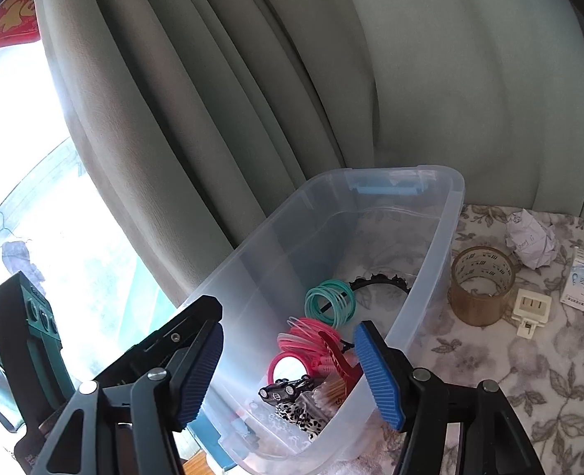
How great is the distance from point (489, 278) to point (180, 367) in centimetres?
36.5

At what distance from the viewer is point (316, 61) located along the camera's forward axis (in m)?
0.340

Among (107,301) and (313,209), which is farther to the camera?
(107,301)

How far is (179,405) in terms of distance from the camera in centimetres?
6.1

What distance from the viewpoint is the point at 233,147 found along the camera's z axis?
0.325 m

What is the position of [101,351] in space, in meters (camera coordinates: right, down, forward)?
(-0.997, 0.574, 0.945)

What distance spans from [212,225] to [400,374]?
0.243 metres

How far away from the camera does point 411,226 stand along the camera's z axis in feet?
0.971

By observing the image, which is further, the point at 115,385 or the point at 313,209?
the point at 313,209

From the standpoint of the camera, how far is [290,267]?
320mm

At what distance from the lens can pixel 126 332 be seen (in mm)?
927

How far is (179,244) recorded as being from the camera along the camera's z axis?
24.2 cm

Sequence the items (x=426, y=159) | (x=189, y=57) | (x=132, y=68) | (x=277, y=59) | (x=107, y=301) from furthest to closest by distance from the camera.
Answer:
(x=107, y=301) > (x=426, y=159) > (x=277, y=59) > (x=189, y=57) > (x=132, y=68)

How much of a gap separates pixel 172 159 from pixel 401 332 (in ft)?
0.805

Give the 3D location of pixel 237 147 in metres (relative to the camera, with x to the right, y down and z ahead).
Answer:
(-0.075, -0.125, 0.328)

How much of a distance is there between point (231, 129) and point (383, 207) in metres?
0.224

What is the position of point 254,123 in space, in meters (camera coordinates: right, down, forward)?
(-0.052, -0.164, 0.336)

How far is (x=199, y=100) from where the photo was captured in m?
0.235

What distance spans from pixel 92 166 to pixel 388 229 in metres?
0.374

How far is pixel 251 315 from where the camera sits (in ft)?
0.928

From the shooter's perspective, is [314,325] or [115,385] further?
[314,325]

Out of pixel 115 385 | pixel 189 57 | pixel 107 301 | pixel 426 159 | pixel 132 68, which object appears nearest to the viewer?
pixel 115 385

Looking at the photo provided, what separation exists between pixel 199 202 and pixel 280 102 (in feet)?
0.799
